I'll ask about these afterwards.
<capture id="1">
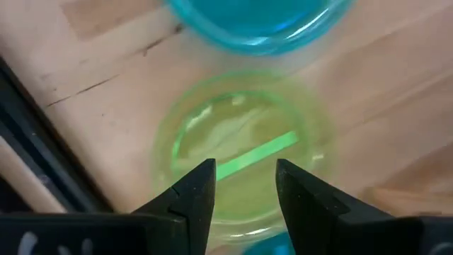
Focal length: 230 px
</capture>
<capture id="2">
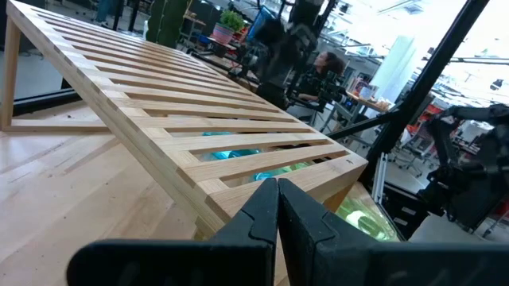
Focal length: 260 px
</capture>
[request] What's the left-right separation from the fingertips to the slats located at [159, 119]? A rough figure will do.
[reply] Left by 7 centimetres
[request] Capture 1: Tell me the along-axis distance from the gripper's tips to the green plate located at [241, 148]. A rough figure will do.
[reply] 8 centimetres
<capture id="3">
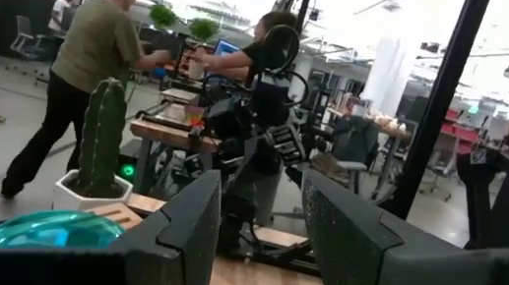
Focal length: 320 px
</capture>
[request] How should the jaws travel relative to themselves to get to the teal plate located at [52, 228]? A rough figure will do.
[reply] Left by 25 centimetres, down by 20 centimetres, forward by 24 centimetres
